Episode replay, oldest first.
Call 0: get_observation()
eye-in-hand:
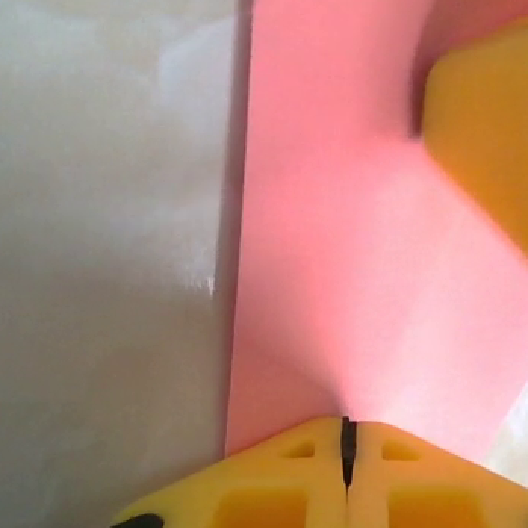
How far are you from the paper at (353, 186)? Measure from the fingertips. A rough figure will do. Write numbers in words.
four centimetres

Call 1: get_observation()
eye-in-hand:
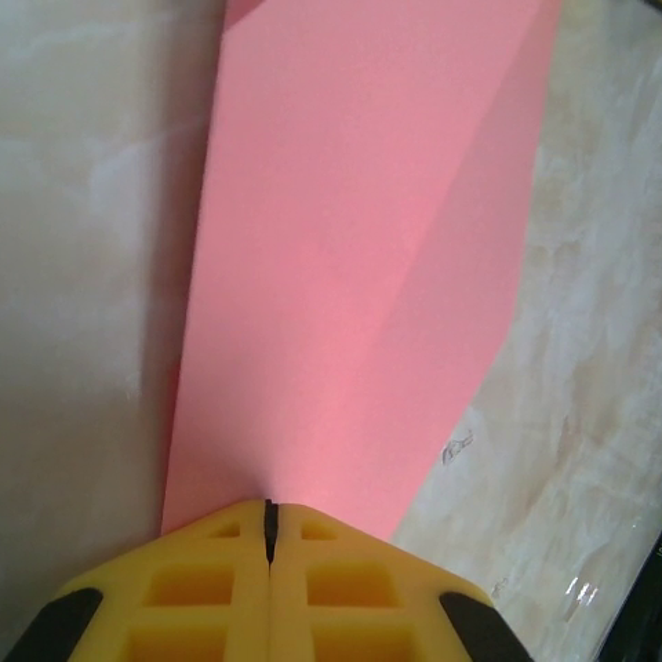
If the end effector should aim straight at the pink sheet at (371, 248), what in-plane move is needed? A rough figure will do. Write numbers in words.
right by two centimetres, then up by four centimetres

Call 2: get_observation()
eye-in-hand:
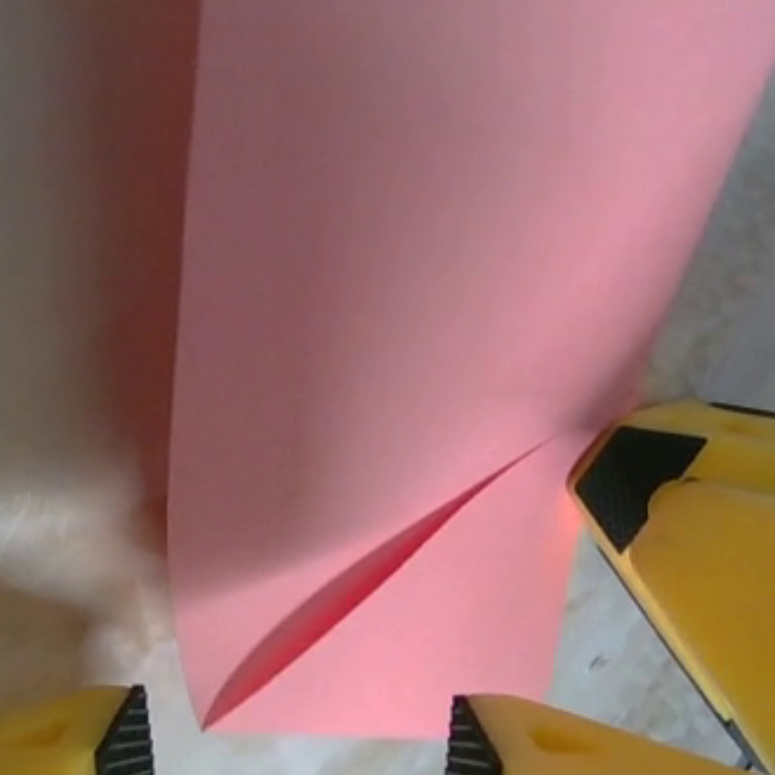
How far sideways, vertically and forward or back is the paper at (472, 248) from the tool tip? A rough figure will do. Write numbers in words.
right by two centimetres, then up by four centimetres, then forward by three centimetres

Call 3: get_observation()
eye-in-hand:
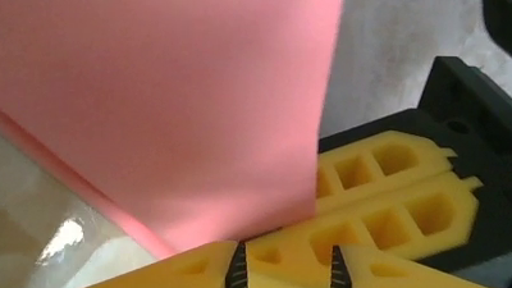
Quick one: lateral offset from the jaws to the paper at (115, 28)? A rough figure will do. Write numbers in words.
left by three centimetres

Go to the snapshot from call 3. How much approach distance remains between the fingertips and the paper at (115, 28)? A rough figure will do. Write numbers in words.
two centimetres

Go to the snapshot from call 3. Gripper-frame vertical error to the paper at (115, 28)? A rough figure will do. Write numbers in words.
up by four centimetres

